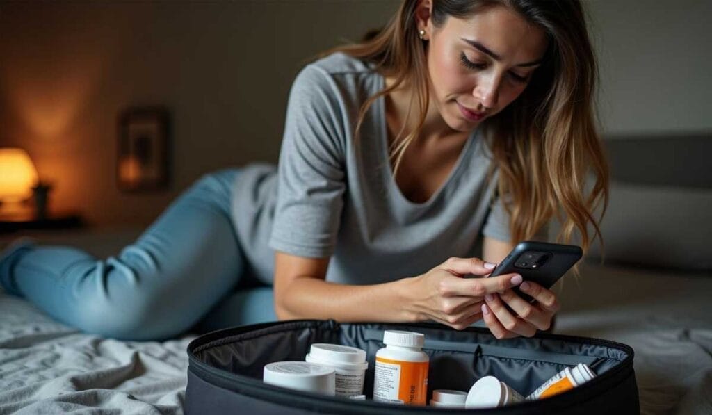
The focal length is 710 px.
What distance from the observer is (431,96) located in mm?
1224

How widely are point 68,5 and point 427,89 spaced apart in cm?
264

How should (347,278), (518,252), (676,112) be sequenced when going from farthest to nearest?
(676,112) > (347,278) > (518,252)

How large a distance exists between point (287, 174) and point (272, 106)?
1.64 metres

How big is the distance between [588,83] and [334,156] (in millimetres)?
433

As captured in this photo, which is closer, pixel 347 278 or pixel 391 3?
pixel 347 278

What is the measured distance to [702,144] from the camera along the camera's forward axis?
210cm

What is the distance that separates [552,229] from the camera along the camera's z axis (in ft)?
6.14

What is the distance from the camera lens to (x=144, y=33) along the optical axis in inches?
122

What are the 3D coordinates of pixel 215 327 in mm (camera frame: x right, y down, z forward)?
(-300, 257, 1513)

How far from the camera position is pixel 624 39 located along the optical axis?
2205mm

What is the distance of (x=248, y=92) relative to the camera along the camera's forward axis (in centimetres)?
285

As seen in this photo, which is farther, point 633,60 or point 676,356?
point 633,60

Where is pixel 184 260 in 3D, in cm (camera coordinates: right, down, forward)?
(-35, 11, 145)

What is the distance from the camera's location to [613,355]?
2.94 ft

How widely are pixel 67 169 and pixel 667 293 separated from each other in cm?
271

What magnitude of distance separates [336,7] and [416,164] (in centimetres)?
147

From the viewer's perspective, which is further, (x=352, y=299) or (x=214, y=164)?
(x=214, y=164)

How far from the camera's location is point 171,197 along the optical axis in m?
3.08

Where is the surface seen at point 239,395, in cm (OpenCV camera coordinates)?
(-11, 18, 68)

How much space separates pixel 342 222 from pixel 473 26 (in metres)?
0.44

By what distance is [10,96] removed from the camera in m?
3.36

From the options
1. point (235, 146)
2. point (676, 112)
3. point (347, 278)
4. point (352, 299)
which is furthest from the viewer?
point (235, 146)
